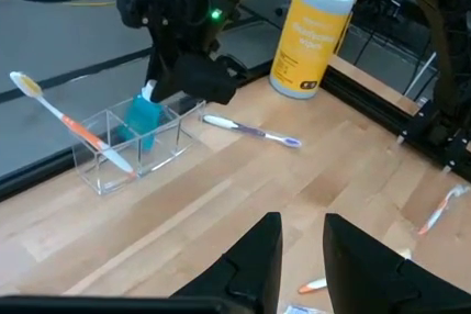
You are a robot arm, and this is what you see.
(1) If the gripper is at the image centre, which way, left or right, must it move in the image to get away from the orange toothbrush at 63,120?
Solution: Right.
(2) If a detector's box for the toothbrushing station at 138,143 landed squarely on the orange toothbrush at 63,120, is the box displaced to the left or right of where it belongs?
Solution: Left.
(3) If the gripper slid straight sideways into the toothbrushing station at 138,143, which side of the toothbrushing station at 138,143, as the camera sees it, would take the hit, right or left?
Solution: Right.
